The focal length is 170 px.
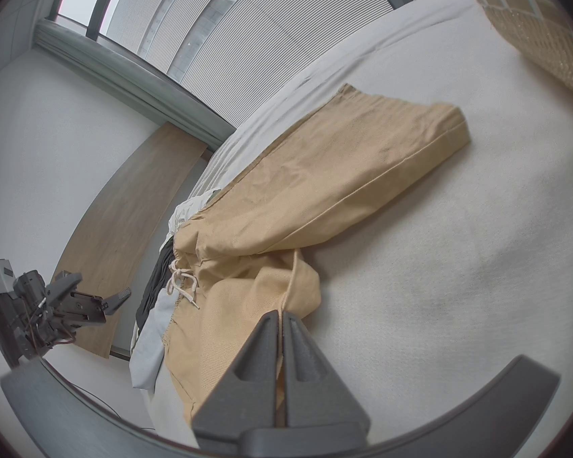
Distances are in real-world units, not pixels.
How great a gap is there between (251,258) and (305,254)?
45mm

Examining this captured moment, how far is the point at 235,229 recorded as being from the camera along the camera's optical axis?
146 millimetres

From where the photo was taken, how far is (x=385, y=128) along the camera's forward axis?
0.133 meters

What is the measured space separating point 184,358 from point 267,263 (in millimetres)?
201

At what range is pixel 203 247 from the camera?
0.559 feet

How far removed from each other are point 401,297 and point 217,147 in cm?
146.1

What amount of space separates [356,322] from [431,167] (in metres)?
0.105

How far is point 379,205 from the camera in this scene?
0.104m

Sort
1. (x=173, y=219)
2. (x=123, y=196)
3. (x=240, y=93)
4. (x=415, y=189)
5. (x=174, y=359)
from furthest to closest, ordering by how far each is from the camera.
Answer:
1. (x=240, y=93)
2. (x=123, y=196)
3. (x=173, y=219)
4. (x=174, y=359)
5. (x=415, y=189)

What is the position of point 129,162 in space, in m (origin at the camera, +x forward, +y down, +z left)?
(0.778, -0.392, 0.947)

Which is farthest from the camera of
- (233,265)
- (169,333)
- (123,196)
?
(123,196)

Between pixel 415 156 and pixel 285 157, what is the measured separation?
20.1 centimetres

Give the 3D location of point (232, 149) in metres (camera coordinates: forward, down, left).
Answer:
(0.707, -0.352, 0.238)

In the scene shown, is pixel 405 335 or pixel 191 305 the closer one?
pixel 405 335

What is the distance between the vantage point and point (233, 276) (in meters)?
0.156

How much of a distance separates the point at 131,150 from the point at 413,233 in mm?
1435

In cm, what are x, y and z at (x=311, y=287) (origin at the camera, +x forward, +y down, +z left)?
(10.4, 3.5, -1.5)

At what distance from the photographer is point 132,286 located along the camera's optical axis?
0.658 metres

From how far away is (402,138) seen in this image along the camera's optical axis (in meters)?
0.092

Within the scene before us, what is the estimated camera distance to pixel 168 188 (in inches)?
36.62

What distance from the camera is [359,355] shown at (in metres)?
0.083

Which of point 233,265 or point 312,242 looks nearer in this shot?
point 312,242

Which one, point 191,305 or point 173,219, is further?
point 173,219
